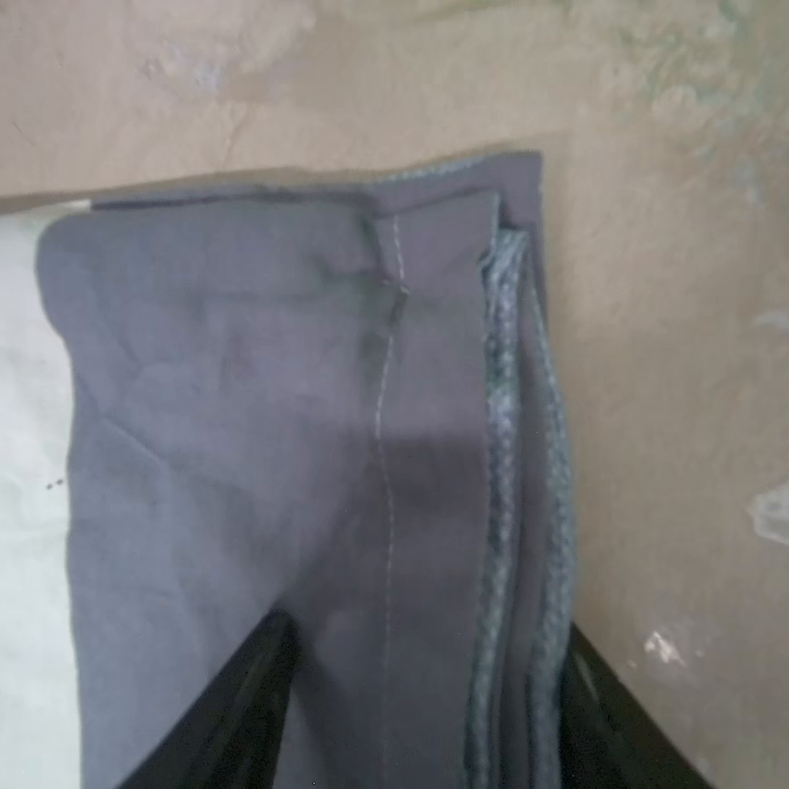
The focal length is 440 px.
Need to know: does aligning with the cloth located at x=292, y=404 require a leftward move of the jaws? yes
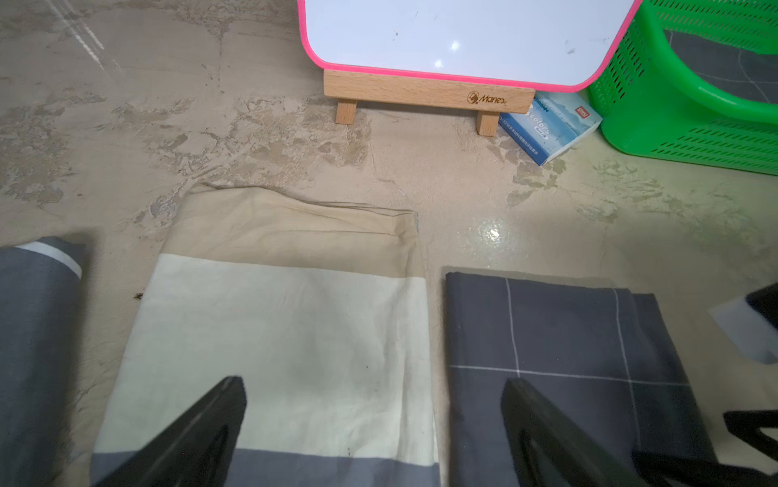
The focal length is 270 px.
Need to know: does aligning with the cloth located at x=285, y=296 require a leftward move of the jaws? yes
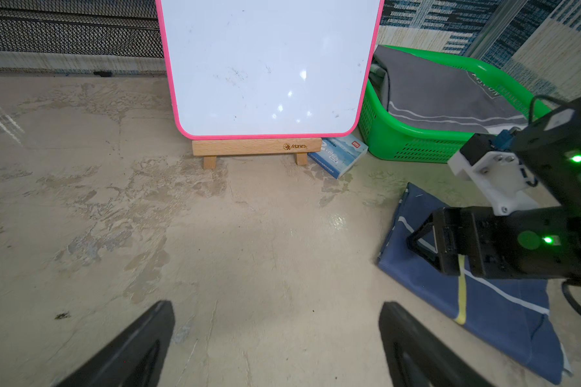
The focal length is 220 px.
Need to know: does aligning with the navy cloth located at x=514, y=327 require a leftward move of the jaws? no
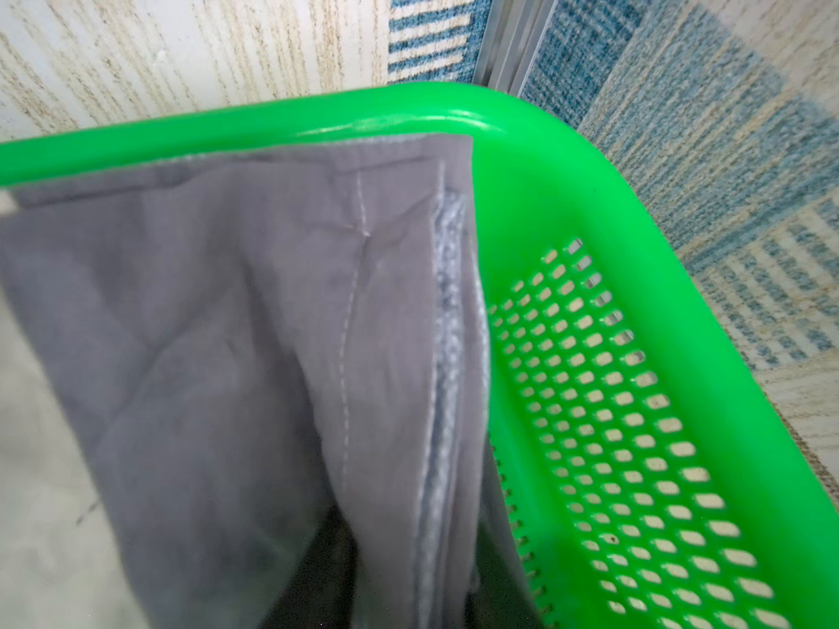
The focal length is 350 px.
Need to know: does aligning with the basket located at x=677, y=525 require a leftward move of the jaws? no
